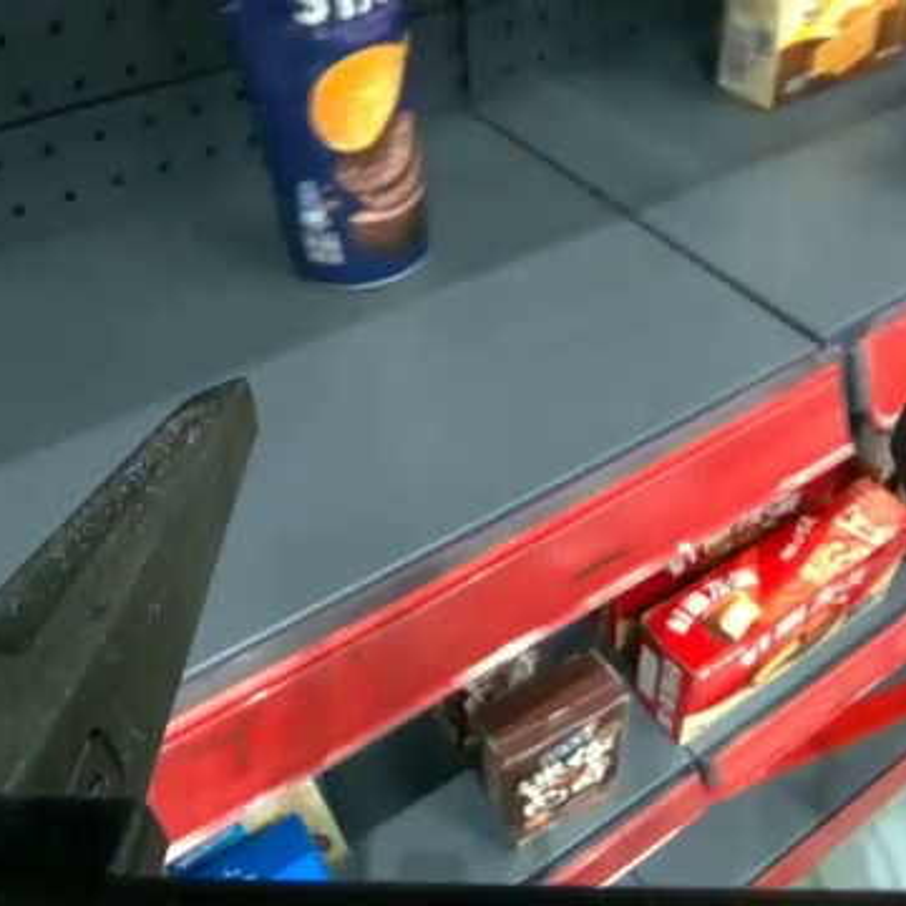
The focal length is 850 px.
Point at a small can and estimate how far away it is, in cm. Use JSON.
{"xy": [320, 49], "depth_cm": 29.9}
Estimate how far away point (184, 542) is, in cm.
10.5
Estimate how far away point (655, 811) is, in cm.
63.4
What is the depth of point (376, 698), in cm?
27.4
